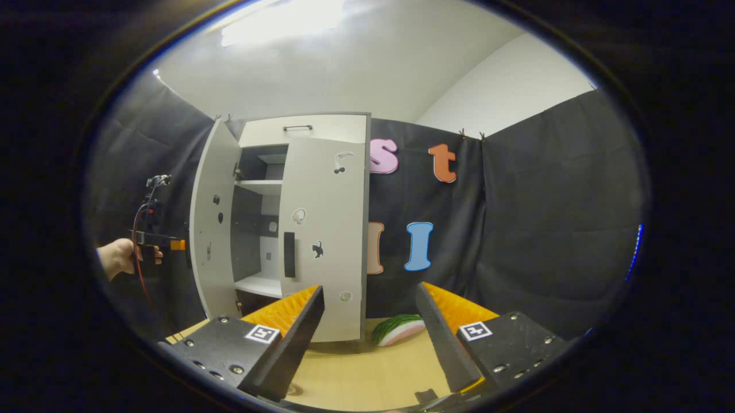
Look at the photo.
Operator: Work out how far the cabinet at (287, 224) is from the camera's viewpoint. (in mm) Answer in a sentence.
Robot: From where the picture was taken, the cabinet at (287, 224) is about 536 mm away.
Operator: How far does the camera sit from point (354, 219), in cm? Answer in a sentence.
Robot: Measured from the camera, point (354, 219) is 56.6 cm away.
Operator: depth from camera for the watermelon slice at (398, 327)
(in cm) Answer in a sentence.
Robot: Seen from the camera, the watermelon slice at (398, 327) lies at a depth of 66.5 cm.
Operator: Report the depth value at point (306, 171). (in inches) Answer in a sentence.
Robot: Along the camera's viewing axis, point (306, 171) is 22.2 in out.
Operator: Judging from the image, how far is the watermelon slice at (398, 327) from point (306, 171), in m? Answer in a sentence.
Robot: The Euclidean distance from the watermelon slice at (398, 327) to point (306, 171) measures 0.824 m.
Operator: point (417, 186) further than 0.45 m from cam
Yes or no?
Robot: yes
